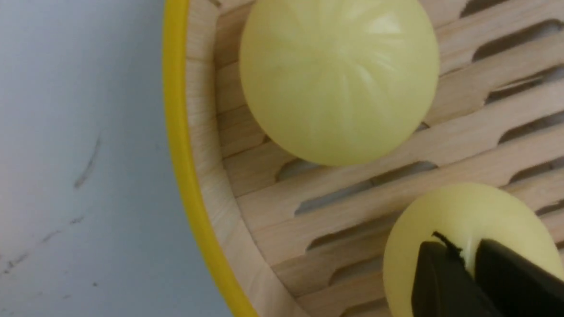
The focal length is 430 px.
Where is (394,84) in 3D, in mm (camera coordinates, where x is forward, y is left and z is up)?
(111, -29, 19)

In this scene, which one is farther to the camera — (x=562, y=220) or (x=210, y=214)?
(x=562, y=220)

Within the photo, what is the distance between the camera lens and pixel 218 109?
14.9 centimetres

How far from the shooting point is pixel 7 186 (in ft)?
0.63

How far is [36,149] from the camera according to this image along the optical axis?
0.615 ft

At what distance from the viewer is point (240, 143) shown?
0.495 feet

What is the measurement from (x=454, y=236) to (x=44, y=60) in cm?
16.9

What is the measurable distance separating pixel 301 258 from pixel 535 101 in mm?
94

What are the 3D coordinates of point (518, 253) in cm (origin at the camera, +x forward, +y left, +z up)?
(10.9, -6.0, -2.4)

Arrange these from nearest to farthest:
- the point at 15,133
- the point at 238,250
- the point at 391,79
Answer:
the point at 391,79, the point at 238,250, the point at 15,133

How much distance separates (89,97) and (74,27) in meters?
0.03

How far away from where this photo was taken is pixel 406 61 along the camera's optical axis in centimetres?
11.1

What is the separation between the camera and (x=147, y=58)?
17.6 cm

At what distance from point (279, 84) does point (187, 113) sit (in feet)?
0.09

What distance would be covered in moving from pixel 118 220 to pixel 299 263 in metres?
0.09

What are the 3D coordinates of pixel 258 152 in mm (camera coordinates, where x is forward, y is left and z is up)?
(151, 8, 2)

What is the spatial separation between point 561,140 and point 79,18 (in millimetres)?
182

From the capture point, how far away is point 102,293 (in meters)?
0.20

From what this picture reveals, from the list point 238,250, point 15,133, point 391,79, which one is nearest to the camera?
point 391,79

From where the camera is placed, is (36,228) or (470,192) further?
(36,228)

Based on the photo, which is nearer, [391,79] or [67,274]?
[391,79]

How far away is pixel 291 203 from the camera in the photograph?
0.15m

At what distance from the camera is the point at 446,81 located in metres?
0.14
